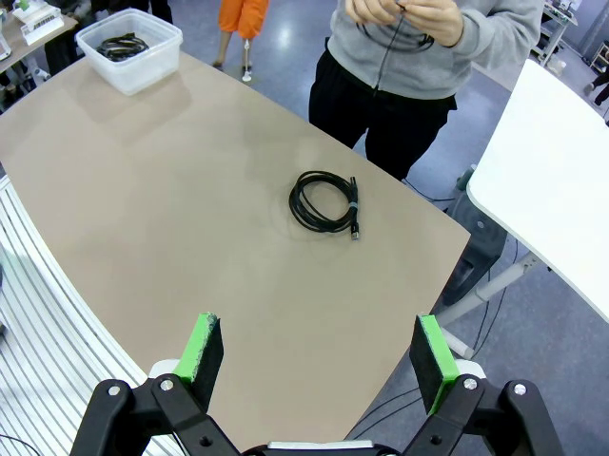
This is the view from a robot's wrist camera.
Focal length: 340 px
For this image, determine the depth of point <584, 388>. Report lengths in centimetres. Somewhere near 135.8 centimetres.
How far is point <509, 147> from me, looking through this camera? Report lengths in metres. 0.851 metres.
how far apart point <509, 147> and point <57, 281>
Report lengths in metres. approx 1.144 metres
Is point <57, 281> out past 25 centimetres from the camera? yes
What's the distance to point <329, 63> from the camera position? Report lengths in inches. It's about 33.8 inches away.
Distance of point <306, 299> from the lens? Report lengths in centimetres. Approximately 55.8 centimetres.
